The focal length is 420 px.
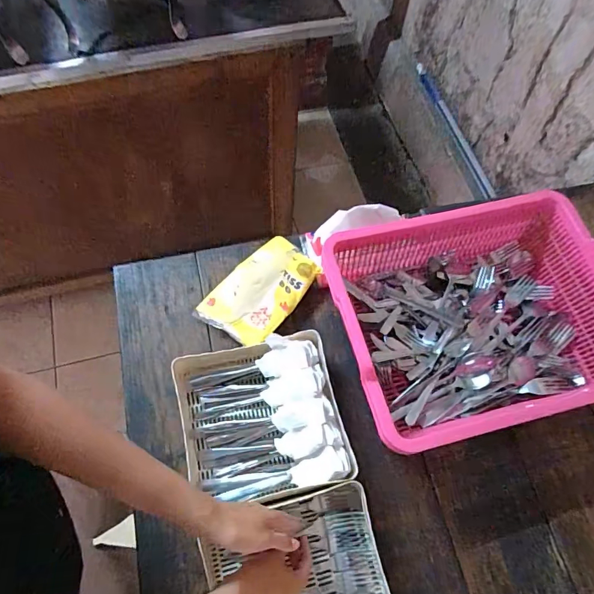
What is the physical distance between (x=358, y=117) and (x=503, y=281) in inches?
59.71

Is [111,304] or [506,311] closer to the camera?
[506,311]

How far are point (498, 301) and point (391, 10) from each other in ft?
5.42

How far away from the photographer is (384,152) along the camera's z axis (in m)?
1.89

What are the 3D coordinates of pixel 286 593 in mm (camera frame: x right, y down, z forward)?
(-12, 321, 429)

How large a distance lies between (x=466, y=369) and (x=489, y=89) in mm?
1157

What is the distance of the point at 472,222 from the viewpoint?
0.66m

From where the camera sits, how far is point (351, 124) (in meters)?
1.97

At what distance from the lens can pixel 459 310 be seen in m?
0.63

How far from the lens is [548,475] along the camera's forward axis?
0.59 metres

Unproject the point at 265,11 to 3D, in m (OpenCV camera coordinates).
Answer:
(-0.060, -0.535, 0.842)

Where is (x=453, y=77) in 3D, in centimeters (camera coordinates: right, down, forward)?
(55.5, -77.2, 158.0)

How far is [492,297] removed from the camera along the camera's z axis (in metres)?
0.66

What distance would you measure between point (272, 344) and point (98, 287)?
3.168 feet

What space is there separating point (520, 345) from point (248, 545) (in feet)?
1.54

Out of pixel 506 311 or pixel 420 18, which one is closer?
pixel 506 311

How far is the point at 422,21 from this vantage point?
166.5 centimetres

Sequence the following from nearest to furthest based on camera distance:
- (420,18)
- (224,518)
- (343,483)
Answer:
(224,518)
(343,483)
(420,18)

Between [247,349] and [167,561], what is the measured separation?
11.50 inches

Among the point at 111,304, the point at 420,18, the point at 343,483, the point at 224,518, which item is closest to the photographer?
the point at 224,518

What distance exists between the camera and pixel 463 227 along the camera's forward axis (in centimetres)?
66.3

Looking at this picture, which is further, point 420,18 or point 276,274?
point 420,18

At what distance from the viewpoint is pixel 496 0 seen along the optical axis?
4.389ft
